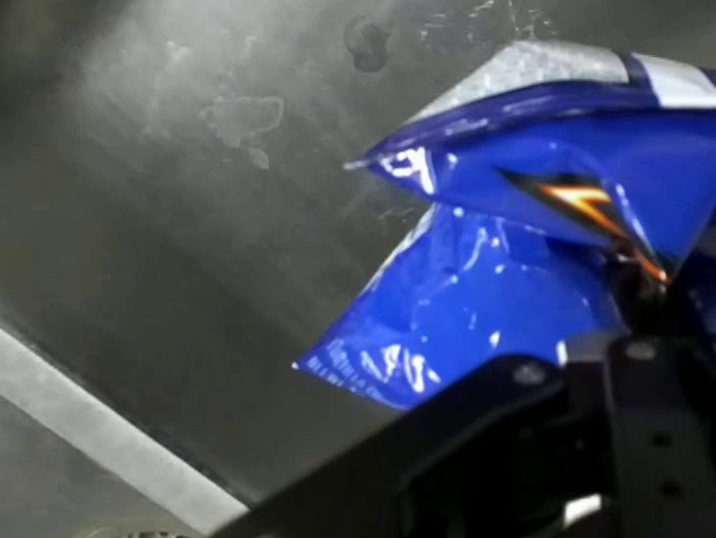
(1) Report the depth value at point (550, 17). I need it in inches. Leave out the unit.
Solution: 13
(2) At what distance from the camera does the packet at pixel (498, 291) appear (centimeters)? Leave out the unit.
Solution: 17
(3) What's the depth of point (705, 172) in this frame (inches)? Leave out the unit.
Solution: 5
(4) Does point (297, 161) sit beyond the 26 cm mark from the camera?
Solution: Yes.
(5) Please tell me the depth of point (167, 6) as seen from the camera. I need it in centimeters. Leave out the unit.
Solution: 35
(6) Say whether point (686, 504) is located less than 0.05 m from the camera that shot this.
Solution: No.
